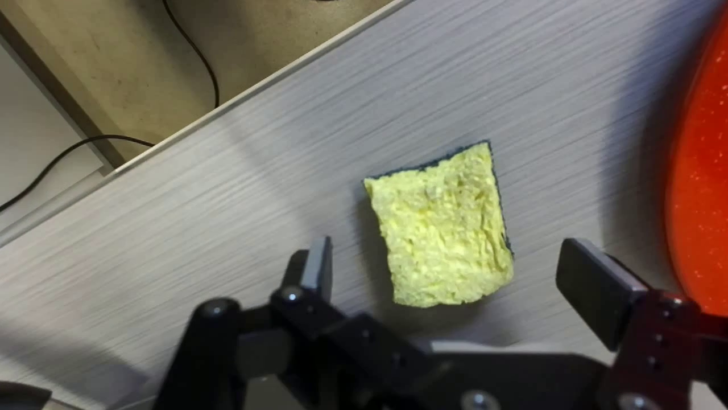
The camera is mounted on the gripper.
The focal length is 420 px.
Operator: the yellow-green sponge located at (x=441, y=227), width
Round it. Say it as you would aloud.
Robot: five centimetres
Operator: Find the distance between the yellow-green sponge located at (x=441, y=227) and the camera. Round it. Say it as you would aloud.
Robot: seventeen centimetres
Operator: Could you estimate how far the grey countertop located at (x=245, y=188) is from the camera? Round it. Say it as you would aloud.
Robot: eighteen centimetres
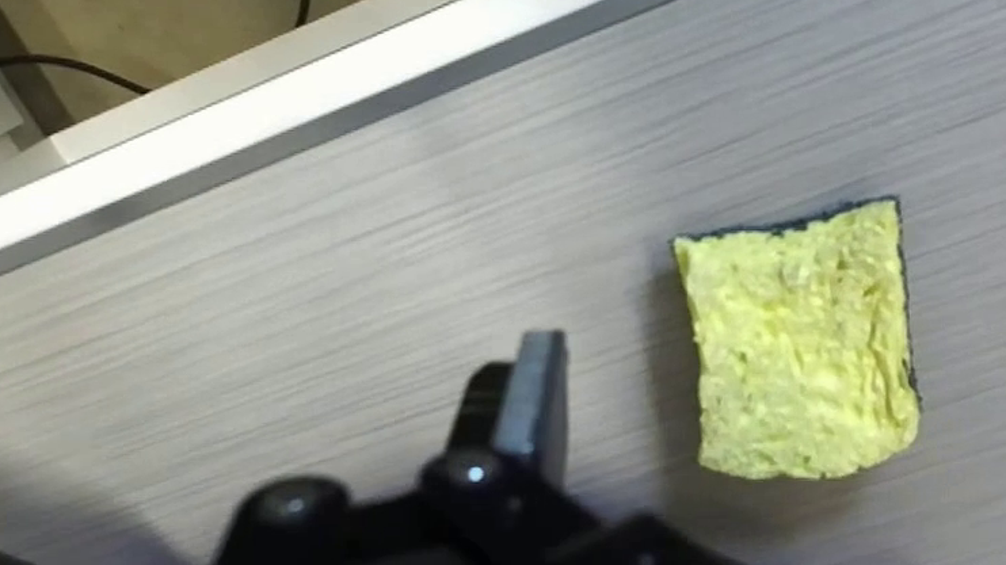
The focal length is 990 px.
Operator: the sponge located at (x=807, y=352), width
Round it. Say it as you would aloud.
Robot: five centimetres
Operator: Find the distance between the sponge located at (x=807, y=352) and the camera. Round it. Say it as you would aloud.
Robot: twenty-four centimetres
